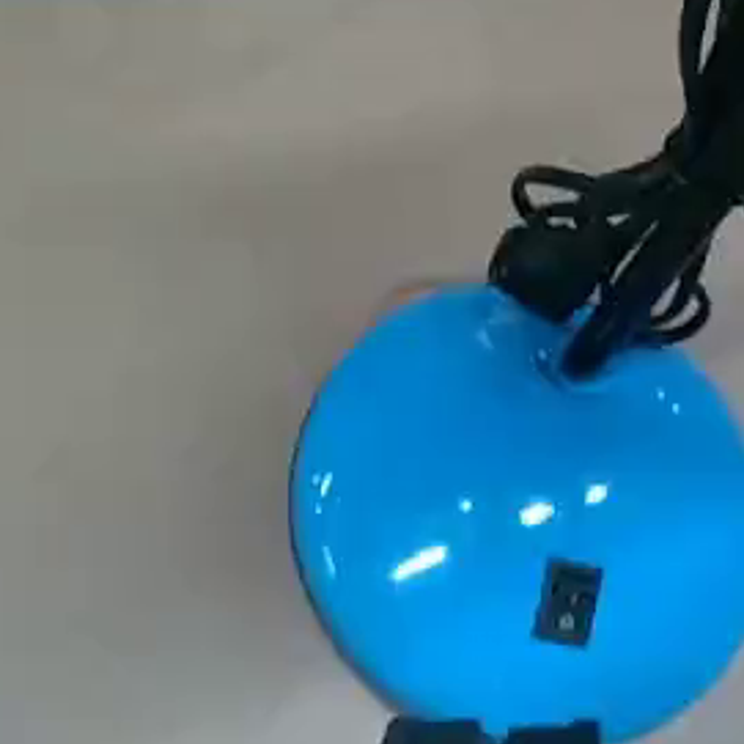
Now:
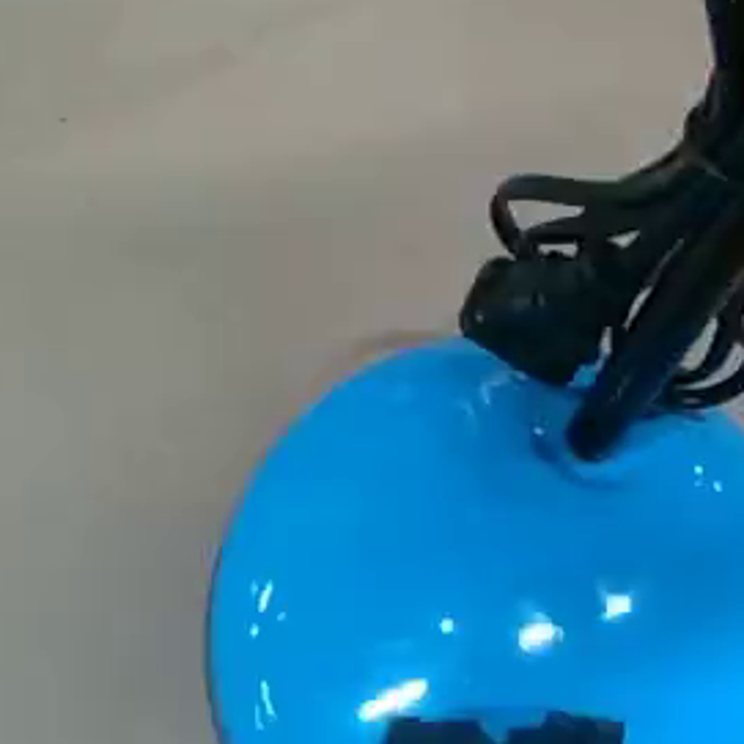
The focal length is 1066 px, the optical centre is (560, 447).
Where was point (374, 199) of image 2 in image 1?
[408, 169]
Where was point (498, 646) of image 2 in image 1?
[505, 520]
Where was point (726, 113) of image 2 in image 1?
[694, 142]
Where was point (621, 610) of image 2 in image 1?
[599, 497]
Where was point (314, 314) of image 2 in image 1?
[363, 261]
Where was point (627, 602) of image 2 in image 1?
[603, 491]
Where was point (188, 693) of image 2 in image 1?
[276, 546]
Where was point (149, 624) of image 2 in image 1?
[246, 495]
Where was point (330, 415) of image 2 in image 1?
[381, 342]
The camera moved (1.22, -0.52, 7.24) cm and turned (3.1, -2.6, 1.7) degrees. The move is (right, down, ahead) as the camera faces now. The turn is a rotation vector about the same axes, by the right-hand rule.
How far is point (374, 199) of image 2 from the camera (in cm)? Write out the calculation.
Same point in image 1: (408, 169)
Lens distortion: small
Corrected for the turn = (408, 169) rotated by (-3.1, 2.6, -1.7) degrees = (451, 235)
Shift in x = 451 - 374 = 77 px
Pixels from centre = 451 - 560 = -109 px
Depth = (focal length · move right - pixels from centre · move ahead) / shift = (1066 · 1.22 - (-109) · 7.24) / 77 = (1300.52 - (-789.16)) / 77 = 2089.68 / 77 = 27.1 cm
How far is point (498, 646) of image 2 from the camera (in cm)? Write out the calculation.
Same point in image 1: (505, 520)
Lens distortion: small
Corrected for the turn = (505, 520) rotated by (-3.1, 2.6, -1.7) degrees = (556, 579)
Shift in y = 579 - 646 = -67 px
Pixels from centre = 579 - 447 = 132 px
Depth = (focal length · move down - pixels from centre · move ahead) / shift = (1066 · (-0.52) - 132 · 7.24) / (-67) = (-554.32 - 955.68) / (-67) = -1510 / (-67) = 22.5 cm
